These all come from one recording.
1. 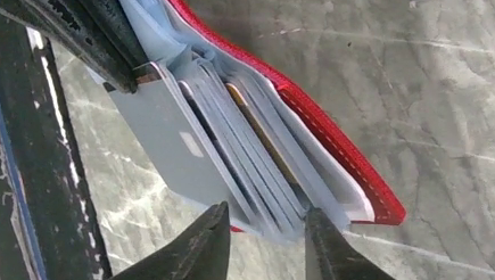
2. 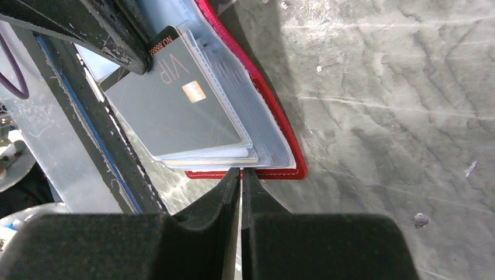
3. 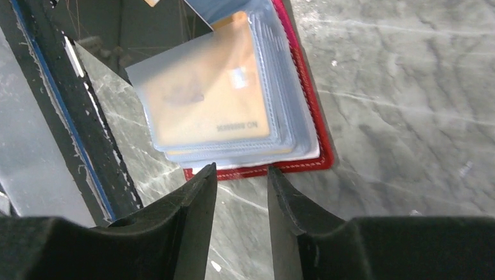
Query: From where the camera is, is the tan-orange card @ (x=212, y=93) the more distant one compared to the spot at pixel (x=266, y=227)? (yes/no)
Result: no
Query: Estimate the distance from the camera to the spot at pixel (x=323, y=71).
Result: Roughly 120mm from the viewpoint.
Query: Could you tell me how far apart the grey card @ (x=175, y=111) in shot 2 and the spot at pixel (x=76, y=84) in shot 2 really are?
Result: Straight line: 207mm.
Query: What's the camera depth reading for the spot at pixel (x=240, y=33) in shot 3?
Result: Roughly 117mm.
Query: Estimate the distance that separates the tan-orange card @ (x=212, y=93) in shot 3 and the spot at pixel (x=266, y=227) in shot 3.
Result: Best guess: 93mm.
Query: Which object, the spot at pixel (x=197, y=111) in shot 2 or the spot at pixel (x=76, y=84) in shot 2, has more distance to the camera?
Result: The spot at pixel (x=76, y=84) in shot 2 is the more distant one.
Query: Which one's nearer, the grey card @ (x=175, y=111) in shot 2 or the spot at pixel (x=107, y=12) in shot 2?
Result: The closer one is the spot at pixel (x=107, y=12) in shot 2.
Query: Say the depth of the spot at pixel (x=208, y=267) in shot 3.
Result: 235mm, roughly.
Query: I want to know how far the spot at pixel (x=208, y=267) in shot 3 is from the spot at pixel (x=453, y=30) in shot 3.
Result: About 228mm, straight-line.
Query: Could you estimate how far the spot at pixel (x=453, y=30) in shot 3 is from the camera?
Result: Roughly 90mm.
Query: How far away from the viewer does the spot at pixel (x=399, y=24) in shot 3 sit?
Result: The camera is 98mm from the spot at pixel (x=399, y=24) in shot 3.
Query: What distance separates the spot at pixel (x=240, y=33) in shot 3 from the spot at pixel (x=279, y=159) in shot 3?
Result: About 60mm, straight-line.
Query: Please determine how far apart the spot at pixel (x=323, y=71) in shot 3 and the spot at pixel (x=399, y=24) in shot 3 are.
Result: Straight line: 33mm.
